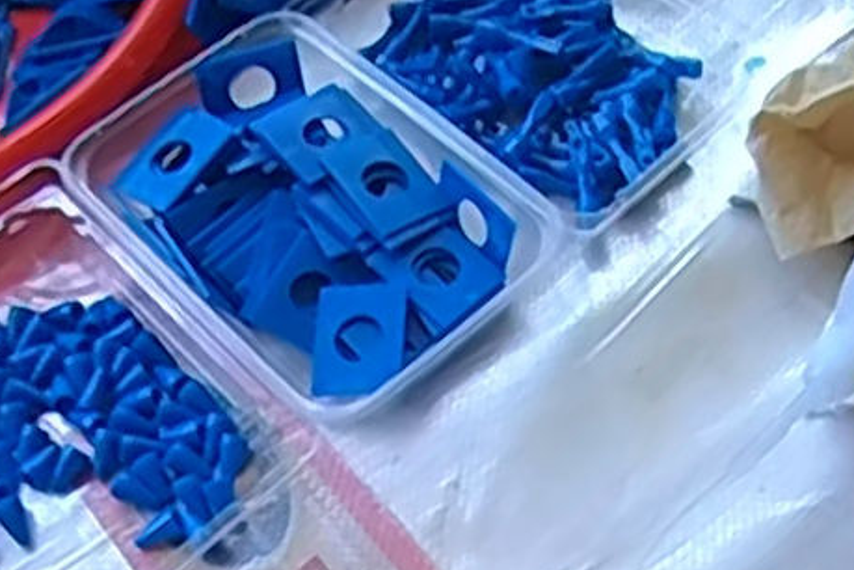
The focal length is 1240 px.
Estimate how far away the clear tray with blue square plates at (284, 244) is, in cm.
45.1
